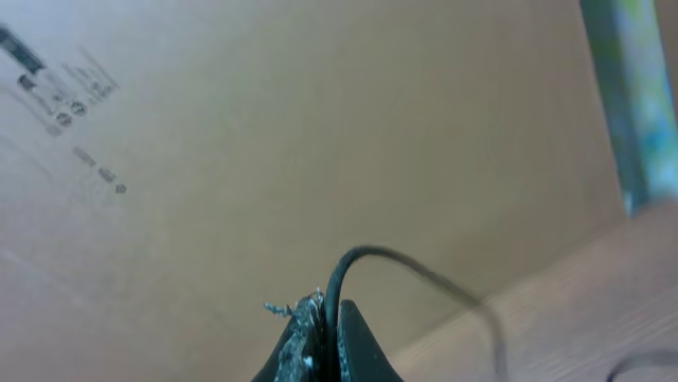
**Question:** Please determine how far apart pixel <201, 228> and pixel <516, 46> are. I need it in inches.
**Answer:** 19.5 inches

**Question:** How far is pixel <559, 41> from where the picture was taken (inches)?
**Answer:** 17.6 inches

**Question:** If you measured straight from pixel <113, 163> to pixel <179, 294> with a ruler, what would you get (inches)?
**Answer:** 8.7 inches

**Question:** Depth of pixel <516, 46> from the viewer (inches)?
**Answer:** 17.4 inches

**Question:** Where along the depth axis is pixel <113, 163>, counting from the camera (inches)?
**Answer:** 17.8 inches

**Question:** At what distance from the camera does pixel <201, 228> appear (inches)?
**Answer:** 19.6 inches

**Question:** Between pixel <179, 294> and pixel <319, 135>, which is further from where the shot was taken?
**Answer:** pixel <179, 294>

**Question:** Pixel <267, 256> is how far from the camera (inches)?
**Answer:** 20.7 inches

